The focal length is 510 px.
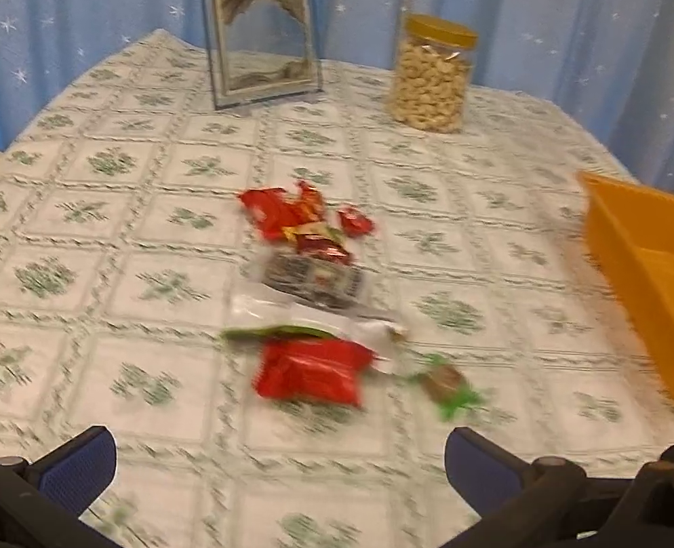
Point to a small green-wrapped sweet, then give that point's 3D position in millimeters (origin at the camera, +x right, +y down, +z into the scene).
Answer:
(450, 388), at (70, 69, 300)

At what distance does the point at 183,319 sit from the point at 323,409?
111 millimetres

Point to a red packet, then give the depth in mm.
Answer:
(308,378), 273 mm

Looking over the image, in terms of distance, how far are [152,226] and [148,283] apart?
0.240ft

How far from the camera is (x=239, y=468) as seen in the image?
0.249 meters

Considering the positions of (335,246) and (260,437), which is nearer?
(260,437)

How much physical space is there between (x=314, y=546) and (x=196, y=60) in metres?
0.733

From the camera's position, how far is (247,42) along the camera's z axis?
0.562 m

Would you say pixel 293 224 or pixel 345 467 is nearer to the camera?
pixel 345 467

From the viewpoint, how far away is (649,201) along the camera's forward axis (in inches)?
18.97

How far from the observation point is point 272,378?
10.84 inches

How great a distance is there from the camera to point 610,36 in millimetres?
891

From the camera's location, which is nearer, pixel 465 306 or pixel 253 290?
pixel 253 290

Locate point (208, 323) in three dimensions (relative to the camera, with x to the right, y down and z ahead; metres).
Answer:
(-0.084, 0.032, 0.324)

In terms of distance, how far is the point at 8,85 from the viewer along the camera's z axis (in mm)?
820

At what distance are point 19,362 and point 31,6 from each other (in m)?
0.816

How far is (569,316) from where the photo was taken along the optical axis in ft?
1.291

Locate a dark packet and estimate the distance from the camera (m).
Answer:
(310, 280), 0.342 m

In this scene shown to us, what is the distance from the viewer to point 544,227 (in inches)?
19.61

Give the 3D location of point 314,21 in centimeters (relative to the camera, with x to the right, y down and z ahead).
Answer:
(-2.3, -33.9, 62.2)
